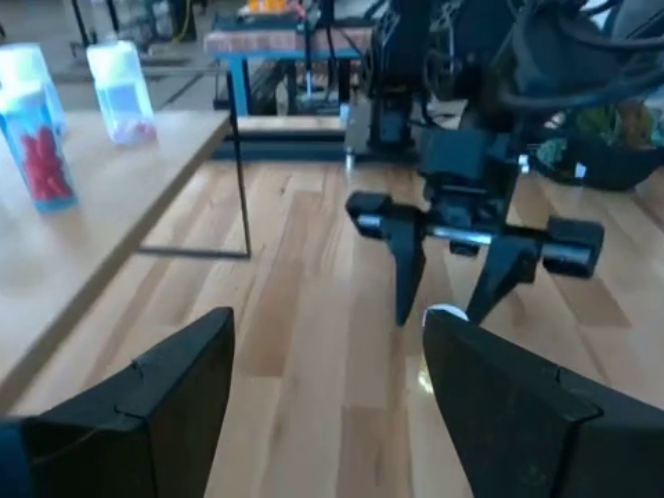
Depth estimate for the surface at <504, 412>, please.
=> ~7.6 centimetres
What's the range from the camera to the surface at <105, 90>?
=> ~30.1 centimetres
Which is nearer to the camera, would you say: the surface at <165, 266> or the surface at <58, 273>?
=> the surface at <58, 273>
If I'm looking through this camera, how far away is the surface at <554, 151>?
=> ~58.0 centimetres
Give me the range from the camera to the surface at <100, 26>.
=> ~505.4 centimetres
Report the depth value at the surface at <96, 406>.
=> ~5.9 centimetres
What's the straight distance from the surface at <100, 26> over to the surface at <105, 90>?
=> ~595.5 centimetres
